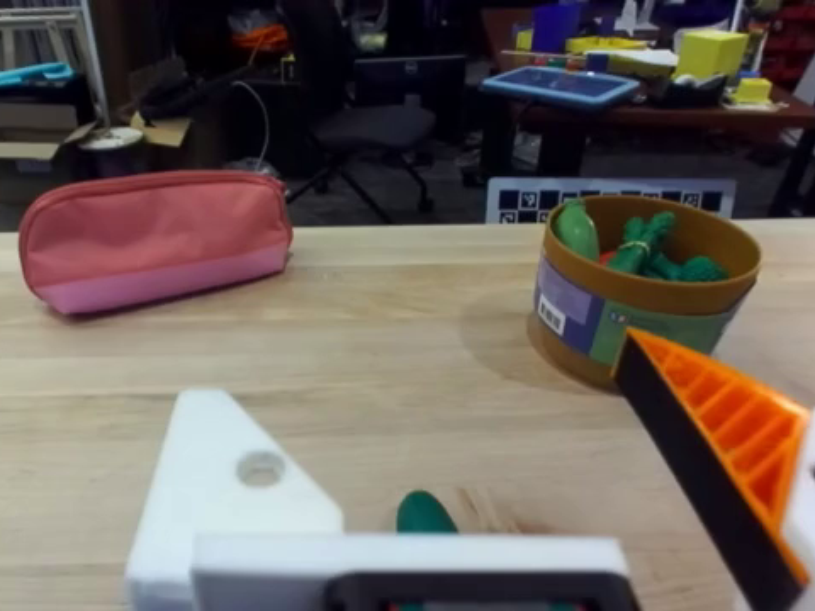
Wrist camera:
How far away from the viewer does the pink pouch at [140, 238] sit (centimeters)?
53.7 centimeters.

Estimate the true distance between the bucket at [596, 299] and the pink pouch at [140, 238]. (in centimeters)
37.0 centimeters.

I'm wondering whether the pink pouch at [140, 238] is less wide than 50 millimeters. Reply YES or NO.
NO.

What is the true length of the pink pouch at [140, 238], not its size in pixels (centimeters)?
22.8 centimeters.

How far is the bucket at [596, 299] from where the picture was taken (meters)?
0.405 meters.

